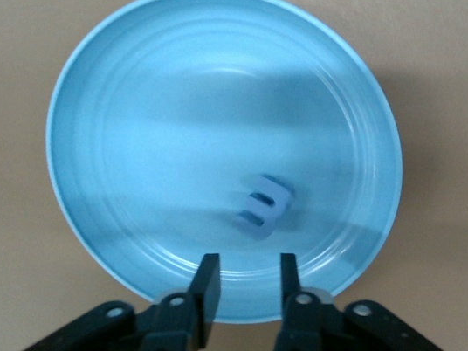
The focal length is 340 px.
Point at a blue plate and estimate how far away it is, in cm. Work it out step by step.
Pixel: (200, 91)
Edges: (51, 99), (397, 205)
Apparent size = √((397 - 51)² + (205 - 99)²) = 362 px
Physical size ≈ 19.2 cm
Distance from the camera = focal length · physical size / apparent size = 340 · 19.2 / 362 = 18.0 cm
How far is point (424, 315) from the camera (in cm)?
22.7
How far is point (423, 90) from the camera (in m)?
0.18
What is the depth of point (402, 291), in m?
0.22
